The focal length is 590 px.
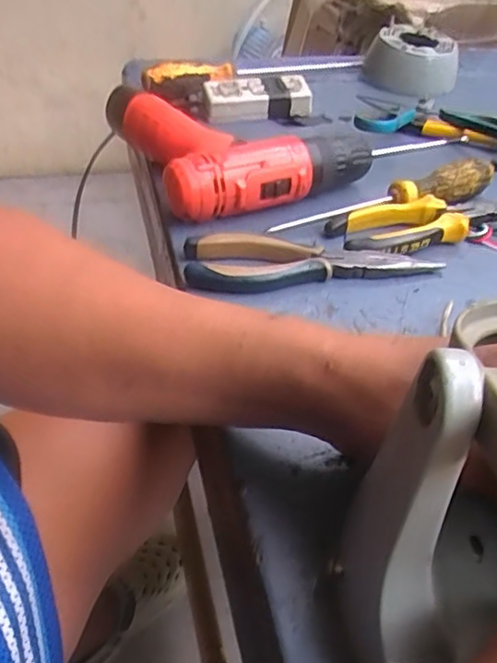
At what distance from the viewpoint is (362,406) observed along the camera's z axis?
0.810ft

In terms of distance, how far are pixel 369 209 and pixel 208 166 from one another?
5.27 inches

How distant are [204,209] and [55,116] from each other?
5.205 feet

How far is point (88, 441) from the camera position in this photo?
447 millimetres

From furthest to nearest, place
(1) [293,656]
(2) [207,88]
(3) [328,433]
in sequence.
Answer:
(2) [207,88] → (3) [328,433] → (1) [293,656]

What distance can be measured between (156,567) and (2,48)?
1.540m

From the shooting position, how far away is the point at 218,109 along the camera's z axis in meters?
0.649

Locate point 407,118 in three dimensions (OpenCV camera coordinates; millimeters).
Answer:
(160, -212, 628)

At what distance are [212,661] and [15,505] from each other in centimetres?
38.8

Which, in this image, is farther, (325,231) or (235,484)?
(325,231)

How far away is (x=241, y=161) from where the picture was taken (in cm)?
47.6

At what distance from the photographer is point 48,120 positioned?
1.869 meters

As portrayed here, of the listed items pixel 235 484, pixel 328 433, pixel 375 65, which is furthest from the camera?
pixel 375 65

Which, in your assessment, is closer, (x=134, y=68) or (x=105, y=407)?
(x=105, y=407)

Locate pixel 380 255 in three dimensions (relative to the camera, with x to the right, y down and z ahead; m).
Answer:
(0.098, -0.055, 0.452)

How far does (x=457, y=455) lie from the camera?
0.170 m

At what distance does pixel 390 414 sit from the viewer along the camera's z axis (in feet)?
0.790

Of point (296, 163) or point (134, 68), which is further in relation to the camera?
point (134, 68)

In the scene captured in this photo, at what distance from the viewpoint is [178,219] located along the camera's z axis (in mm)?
493

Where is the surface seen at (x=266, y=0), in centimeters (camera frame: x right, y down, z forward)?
(4.7, -85.7, 165.4)

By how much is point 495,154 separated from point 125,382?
0.488m

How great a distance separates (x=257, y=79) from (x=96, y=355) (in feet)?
1.594

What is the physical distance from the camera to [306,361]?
0.851 feet
